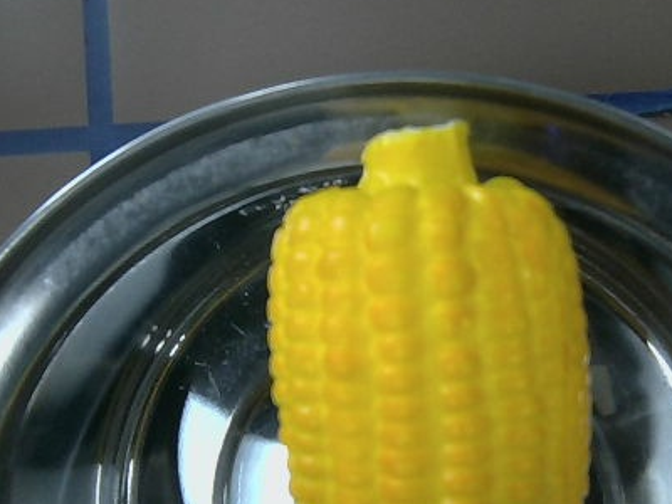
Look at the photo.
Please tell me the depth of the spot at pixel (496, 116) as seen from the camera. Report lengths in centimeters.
Around 16.6 centimeters
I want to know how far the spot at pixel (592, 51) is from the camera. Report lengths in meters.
Around 0.292 meters
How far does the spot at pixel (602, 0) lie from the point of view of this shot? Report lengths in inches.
Around 11.5 inches
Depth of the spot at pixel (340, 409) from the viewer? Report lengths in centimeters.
Around 11.3 centimeters
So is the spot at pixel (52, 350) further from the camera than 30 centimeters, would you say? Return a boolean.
False
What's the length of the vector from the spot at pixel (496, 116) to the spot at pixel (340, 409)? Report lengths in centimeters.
Around 8.1 centimeters
